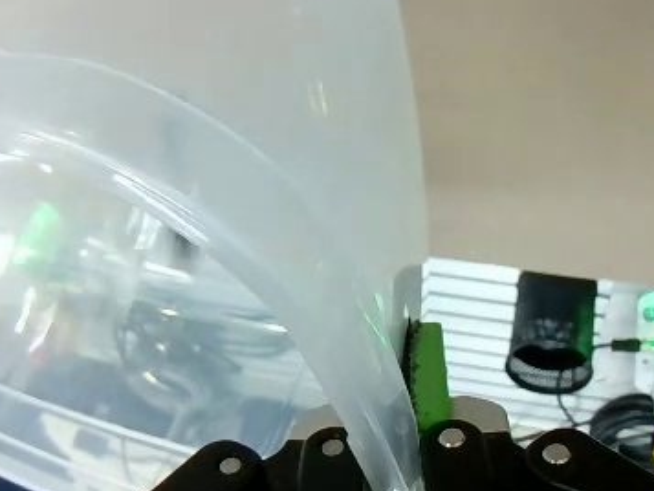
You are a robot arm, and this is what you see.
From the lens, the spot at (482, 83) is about 0.333 m away.
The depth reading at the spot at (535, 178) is 0.366 m.
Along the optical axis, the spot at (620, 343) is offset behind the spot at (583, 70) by 0.265 m.
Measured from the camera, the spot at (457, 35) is 0.319 m away.
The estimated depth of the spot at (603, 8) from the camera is 0.282 m.
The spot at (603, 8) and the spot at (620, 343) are 0.384 m apart.
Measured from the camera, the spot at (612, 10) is 0.282 m away.
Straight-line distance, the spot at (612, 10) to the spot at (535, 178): 0.113 m.
